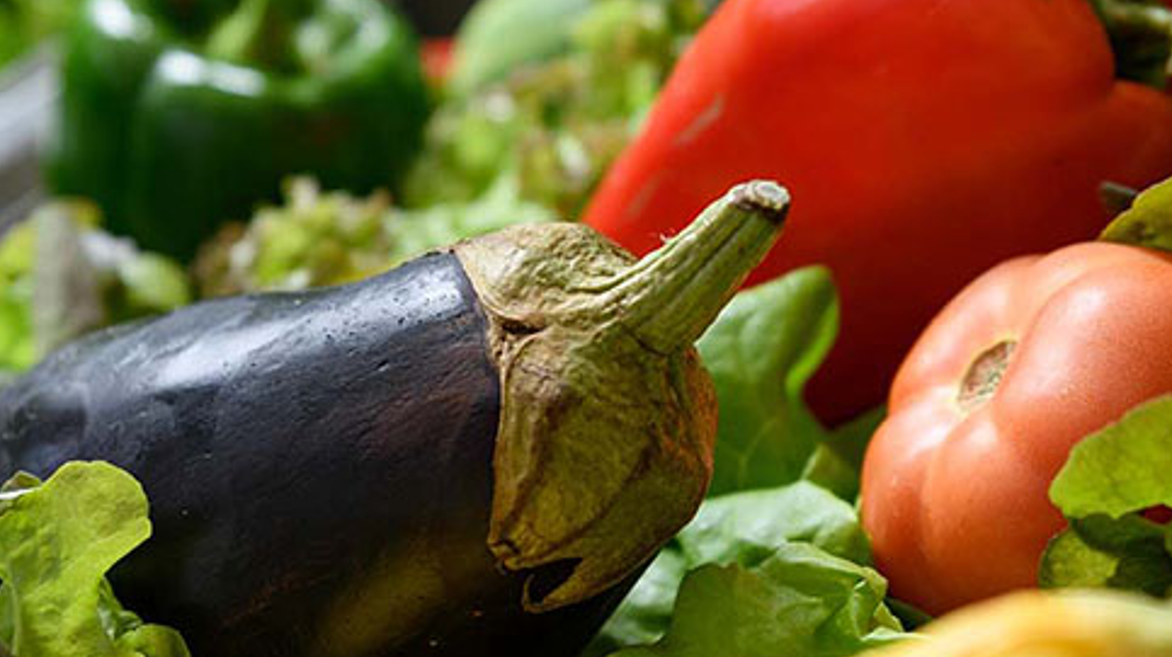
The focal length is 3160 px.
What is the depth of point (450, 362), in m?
0.555
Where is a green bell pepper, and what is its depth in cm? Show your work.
Pixel: (234, 88)
Opposite edges: (64, 132), (413, 44)
Span in pixels = √((413 - 64)² + (132 - 44)²) = 360 px
Real span ≈ 10.0 cm
Depth = focal length · real span / span in pixels = 3160 · 10.0 / 360 = 87.8 cm
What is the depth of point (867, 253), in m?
0.669
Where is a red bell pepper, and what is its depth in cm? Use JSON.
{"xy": [935, 78], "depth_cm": 64.9}
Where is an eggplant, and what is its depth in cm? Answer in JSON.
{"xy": [389, 466], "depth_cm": 55.5}
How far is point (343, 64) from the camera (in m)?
0.877
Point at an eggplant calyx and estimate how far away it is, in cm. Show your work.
Pixel: (605, 389)
Opposite edges: (537, 612), (731, 190)
Span in pixels = √((731 - 537)² + (612 - 190)²) = 464 px
Real span ≈ 8.1 cm
Depth = focal length · real span / span in pixels = 3160 · 8.1 / 464 = 55.2 cm
